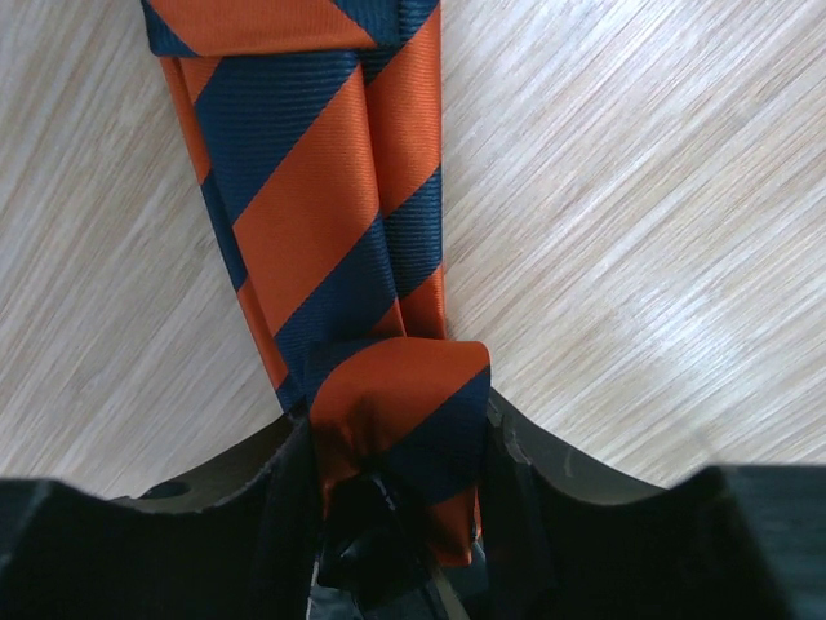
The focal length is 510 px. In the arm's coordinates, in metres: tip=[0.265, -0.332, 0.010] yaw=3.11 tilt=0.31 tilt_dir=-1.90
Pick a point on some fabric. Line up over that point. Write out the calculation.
Fabric: pixel (307, 100)
Going straight down, the gripper lands at: (402, 374)
Gap right in the picture ≈ -0.018 m
Gap up in the picture ≈ 0.078 m
Picture right, in the arm's axes = (cos(yaw), sin(yaw)) = (cos(3.11), sin(3.11)) = (-1.000, 0.032)
Picture up, in the arm's axes = (-sin(yaw), cos(yaw)) = (-0.032, -1.000)
Move = gap right × picture right + gap up × picture up = -0.018 × (-1.000, 0.032) + 0.078 × (-0.032, -1.000) = (0.016, -0.079) m
Target = tip + move = (0.265, -0.332) + (0.016, -0.079) = (0.281, -0.411) m
Distance to move = √(0.016² + (-0.079)²) = 0.081 m
Lined up before the move (within 0.02 m)? 0.081 ≥ 0.02, so no
